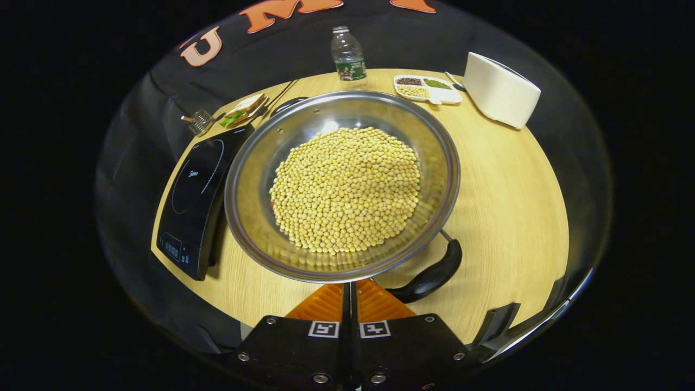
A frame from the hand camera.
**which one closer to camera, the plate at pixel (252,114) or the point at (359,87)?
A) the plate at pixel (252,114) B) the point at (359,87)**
B)

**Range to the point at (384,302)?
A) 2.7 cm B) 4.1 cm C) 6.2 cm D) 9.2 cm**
D)

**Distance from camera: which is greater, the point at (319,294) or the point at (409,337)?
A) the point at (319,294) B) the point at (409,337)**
A)

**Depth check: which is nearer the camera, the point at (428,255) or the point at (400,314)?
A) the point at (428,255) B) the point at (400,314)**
B)

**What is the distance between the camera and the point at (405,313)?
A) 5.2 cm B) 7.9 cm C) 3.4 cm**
B)

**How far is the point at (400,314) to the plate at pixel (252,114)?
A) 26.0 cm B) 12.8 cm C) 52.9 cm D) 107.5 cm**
C)

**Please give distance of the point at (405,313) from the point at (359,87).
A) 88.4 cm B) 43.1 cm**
B)

